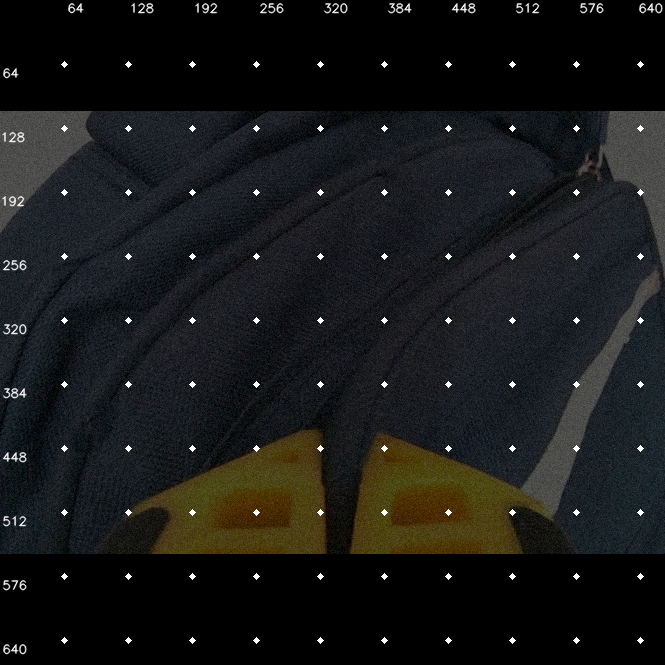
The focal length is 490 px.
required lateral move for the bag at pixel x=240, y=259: left
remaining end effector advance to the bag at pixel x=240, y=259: 4.1 centimeters
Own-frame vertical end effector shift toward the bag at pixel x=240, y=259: up
